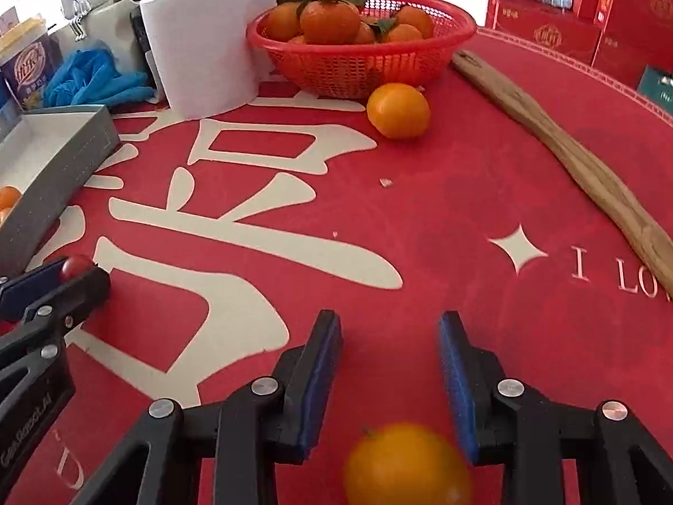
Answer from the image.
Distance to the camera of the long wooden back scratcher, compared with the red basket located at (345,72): closer.
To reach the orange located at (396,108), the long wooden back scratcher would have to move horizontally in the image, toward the left.
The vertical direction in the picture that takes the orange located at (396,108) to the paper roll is up.
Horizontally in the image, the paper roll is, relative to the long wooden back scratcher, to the left.
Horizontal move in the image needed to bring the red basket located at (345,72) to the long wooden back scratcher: right.
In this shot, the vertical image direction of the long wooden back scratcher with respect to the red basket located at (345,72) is down.
